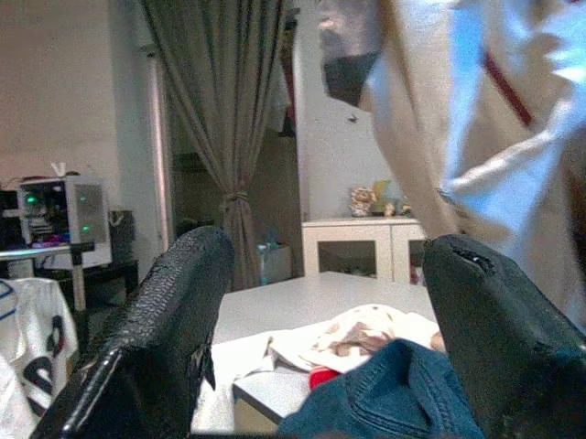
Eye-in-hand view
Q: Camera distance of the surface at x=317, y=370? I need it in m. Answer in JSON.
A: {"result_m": 0.620}
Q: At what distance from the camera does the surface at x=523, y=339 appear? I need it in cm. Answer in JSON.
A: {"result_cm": 6.2}
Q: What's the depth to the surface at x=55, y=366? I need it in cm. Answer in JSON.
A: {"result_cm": 88.8}
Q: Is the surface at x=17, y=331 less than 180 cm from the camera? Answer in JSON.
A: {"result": true}
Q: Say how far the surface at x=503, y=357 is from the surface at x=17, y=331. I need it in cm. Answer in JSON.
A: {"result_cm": 102.9}
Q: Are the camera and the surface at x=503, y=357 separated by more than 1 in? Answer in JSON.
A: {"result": true}
